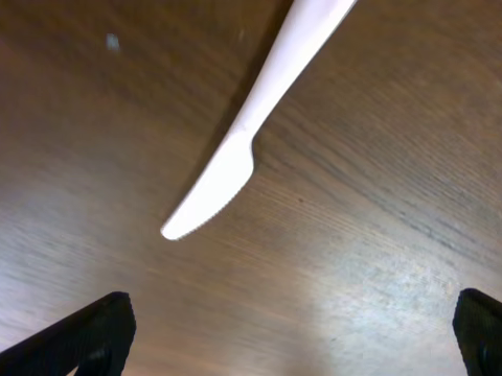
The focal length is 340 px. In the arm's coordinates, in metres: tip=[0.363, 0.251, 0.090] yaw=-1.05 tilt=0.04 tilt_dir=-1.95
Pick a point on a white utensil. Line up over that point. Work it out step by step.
White utensil: pixel (315, 16)
Going straight down, the gripper lands at: (291, 165)
Gap right in the image ≈ 0.010 m
Gap up in the image ≈ 0.072 m
Image right, in the arm's axes = (cos(yaw), sin(yaw)) = (cos(-1.05), sin(-1.05)) = (0.498, -0.867)
Image up, in the arm's axes = (-sin(yaw), cos(yaw)) = (0.867, 0.498)
Move = gap right × image right + gap up × image up = 0.010 × (0.498, -0.867) + 0.072 × (0.867, 0.498) = (0.067, 0.027) m
Goal = tip + move = (0.363, 0.251) + (0.067, 0.027) = (0.430, 0.278) m
Distance to move = √(0.067² + 0.027²) = 0.072 m
Lined up to begin with (within 0.02 m)? 0.072 ≥ 0.02, so no
